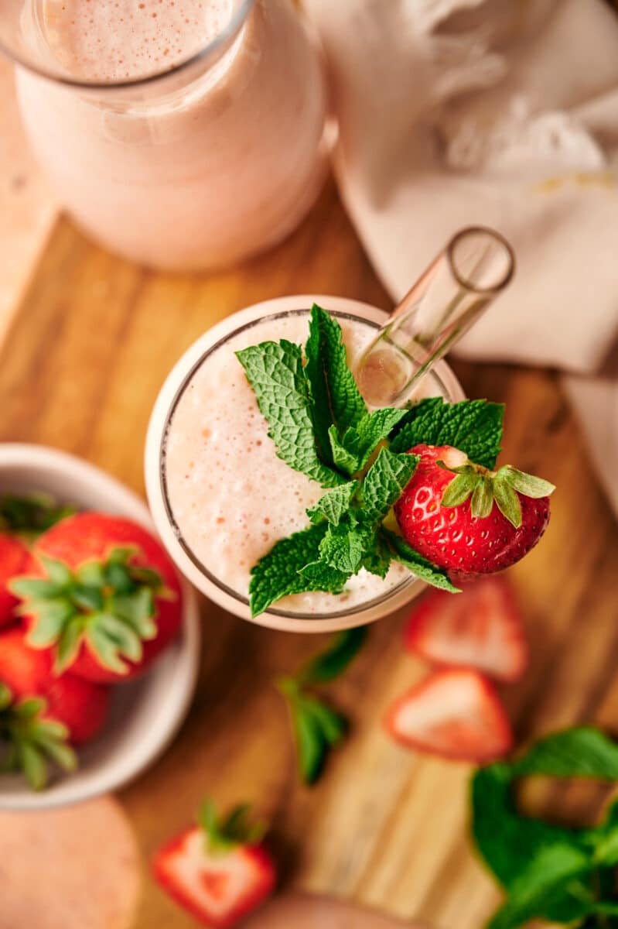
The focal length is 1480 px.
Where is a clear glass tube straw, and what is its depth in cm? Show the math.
Position in the image: (435, 315)
Edges: (367, 400), (500, 235)
Size in pixels = sqrt((500 - 367)^2 + (400 - 235)^2) = 212 px
Real size ≈ 4.5 cm
Depth = focal length * real size / size in pixels = 1480 * 4.5 / 212 = 31.4 cm
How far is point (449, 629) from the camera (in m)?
0.431
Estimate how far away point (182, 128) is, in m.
0.323
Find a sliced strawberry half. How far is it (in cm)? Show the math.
Position in the image: (452, 717)
Edges: (390, 707), (510, 726)
Size in pixels = sqrt((510 - 390)^2 + (726 - 707)^2) = 121 px
Real size ≈ 3.5 cm
Depth = focal length * real size / size in pixels = 1480 * 3.5 / 121 = 42.8 cm
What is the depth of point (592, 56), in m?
0.404
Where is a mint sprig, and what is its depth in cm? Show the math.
Position in the image: (348, 464)
Edges: (334, 319), (343, 589)
Size in pixels = sqrt((343 - 334)^2 + (589 - 319)^2) = 270 px
Real size ≈ 5.7 cm
Depth = focal length * real size / size in pixels = 1480 * 5.7 / 270 = 31.2 cm
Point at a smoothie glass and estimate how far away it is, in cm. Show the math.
Position in the image: (164, 460)
Edges: (250, 306), (278, 627)
Size in pixels = sqrt((278 - 250)^2 + (627 - 306)^2) = 322 px
Real size ≈ 7.1 cm
Depth = focal length * real size / size in pixels = 1480 * 7.1 / 322 = 32.6 cm
